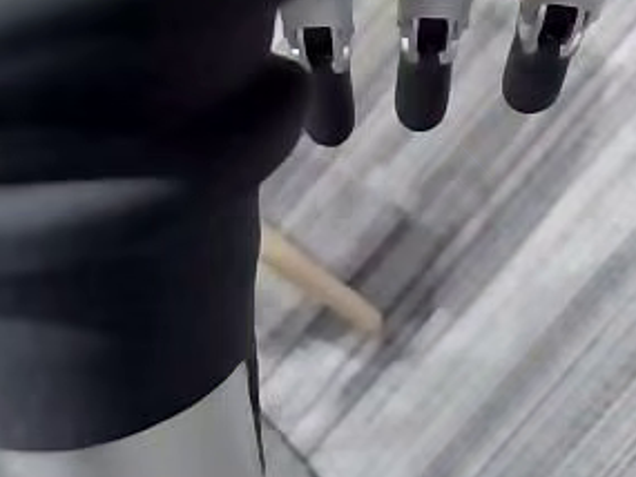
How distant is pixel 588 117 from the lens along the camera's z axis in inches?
26.50

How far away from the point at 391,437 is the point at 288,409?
126 mm

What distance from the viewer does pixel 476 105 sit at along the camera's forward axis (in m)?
0.744

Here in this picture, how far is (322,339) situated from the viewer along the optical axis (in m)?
0.756

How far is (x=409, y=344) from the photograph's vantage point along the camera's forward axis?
70.3cm

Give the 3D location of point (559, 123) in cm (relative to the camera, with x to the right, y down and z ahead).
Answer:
(25.6, -12.3, 68.7)

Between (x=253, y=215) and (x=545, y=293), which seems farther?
(x=545, y=293)

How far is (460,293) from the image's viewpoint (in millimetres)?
690

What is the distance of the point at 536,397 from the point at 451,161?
10.61 inches

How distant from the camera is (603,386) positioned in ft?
1.954

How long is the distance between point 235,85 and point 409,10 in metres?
0.113

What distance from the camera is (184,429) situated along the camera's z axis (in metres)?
0.064

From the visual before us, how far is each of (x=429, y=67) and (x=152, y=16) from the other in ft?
0.451

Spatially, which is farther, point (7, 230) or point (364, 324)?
point (364, 324)

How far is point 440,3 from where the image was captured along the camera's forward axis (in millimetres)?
150

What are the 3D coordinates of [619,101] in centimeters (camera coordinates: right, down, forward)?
(31.1, -14.2, 66.0)

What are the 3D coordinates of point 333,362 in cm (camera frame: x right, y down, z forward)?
(1.9, 13.3, 74.2)

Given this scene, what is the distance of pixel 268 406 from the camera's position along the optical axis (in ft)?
2.515

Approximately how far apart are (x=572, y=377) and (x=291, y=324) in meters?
0.318
